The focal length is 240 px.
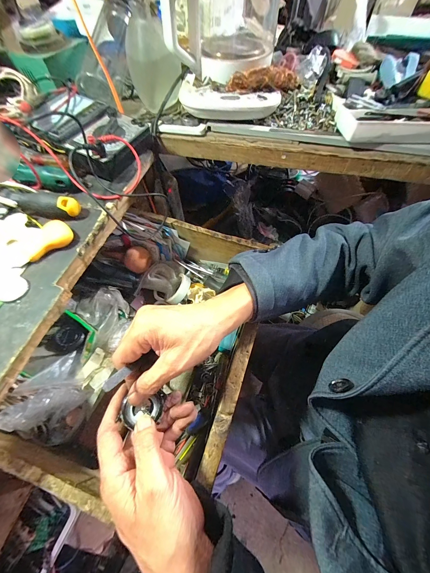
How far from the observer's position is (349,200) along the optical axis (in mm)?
658

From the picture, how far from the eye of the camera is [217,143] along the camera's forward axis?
0.400 meters

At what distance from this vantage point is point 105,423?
23.0 cm

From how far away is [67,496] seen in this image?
24.6cm

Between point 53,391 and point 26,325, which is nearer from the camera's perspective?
point 26,325

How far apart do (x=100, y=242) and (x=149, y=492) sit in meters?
0.329

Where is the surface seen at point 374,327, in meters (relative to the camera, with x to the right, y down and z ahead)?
(0.161, 0.041, 0.240)

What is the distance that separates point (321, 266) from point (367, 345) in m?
0.114

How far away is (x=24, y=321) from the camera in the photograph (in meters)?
0.249

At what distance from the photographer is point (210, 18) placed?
434 millimetres

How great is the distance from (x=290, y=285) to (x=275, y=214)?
50.3cm

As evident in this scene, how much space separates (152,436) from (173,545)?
74mm

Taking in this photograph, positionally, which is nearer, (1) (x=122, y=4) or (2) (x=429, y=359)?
(2) (x=429, y=359)

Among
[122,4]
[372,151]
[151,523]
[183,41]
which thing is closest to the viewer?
[151,523]

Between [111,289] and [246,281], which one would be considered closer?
[246,281]

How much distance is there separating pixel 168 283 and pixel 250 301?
0.690 feet

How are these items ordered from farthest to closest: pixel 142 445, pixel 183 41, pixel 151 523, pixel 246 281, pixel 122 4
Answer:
pixel 183 41 → pixel 122 4 → pixel 246 281 → pixel 142 445 → pixel 151 523

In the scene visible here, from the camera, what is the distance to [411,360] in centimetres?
19.6

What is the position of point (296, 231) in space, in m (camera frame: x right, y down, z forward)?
(0.250, -0.170, 0.730)

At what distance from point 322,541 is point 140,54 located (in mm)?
635

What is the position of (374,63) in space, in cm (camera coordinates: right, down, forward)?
(25.9, -36.3, 38.7)

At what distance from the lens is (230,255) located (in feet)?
1.454

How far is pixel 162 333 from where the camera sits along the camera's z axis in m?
0.232
